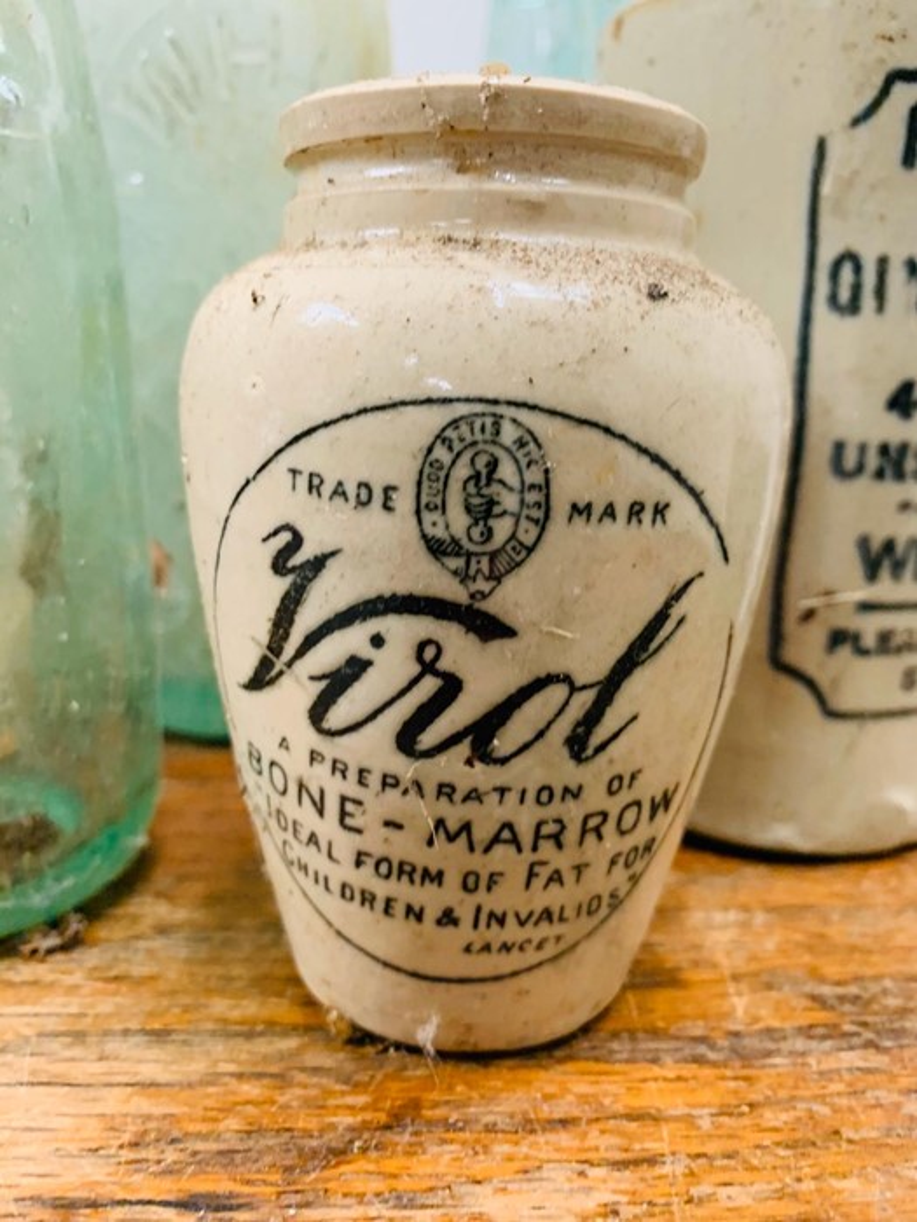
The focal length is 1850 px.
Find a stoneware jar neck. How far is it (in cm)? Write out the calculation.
Pixel: (489, 164)
Endpoints: (287, 161), (696, 168)
Apparent size = sqrt((696 - 287)^2 + (168 - 161)^2) = 409 px
True size: about 5.1 cm
Distance from the camera = focal length * true size / apparent size = 1850 * 5.1 / 409 = 23.1 cm
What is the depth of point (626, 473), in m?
0.224
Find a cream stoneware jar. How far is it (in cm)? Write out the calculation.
Pixel: (477, 545)
Endpoints: (456, 1048), (505, 77)
Apparent size = sqrt((505 - 456)^2 + (1048 - 77)^2) = 972 px
True size: about 12.1 cm
Distance from the camera = focal length * true size / apparent size = 1850 * 12.1 / 972 = 23.0 cm
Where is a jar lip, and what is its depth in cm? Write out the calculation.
Pixel: (496, 116)
Endpoints: (290, 109), (703, 126)
Apparent size = sqrt((703 - 290)^2 + (126 - 109)^2) = 413 px
True size: about 5.1 cm
Distance from the camera = focal length * true size / apparent size = 1850 * 5.1 / 413 = 22.8 cm
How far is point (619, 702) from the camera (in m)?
0.235
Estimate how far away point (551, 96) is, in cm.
22.5
